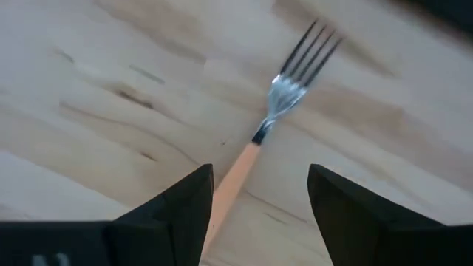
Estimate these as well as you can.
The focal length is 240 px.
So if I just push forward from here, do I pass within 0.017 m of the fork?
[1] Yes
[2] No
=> 2
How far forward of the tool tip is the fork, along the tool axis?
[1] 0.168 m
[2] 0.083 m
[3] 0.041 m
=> 2
